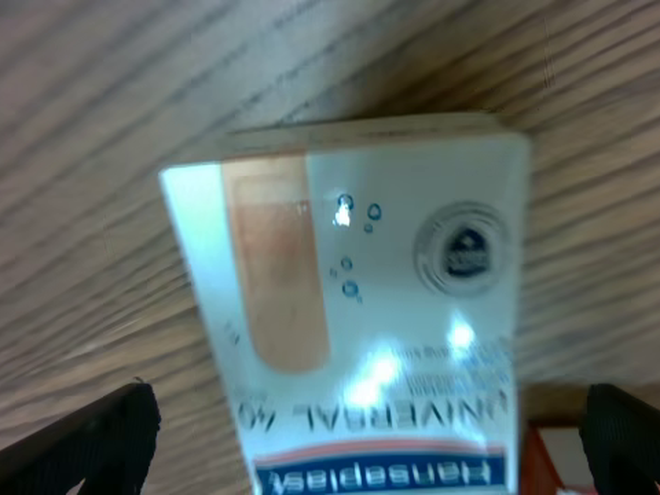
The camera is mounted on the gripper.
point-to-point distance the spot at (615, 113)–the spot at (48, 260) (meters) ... 0.18
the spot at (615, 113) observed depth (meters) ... 0.12
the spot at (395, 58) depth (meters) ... 0.12
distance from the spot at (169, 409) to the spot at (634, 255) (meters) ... 0.17
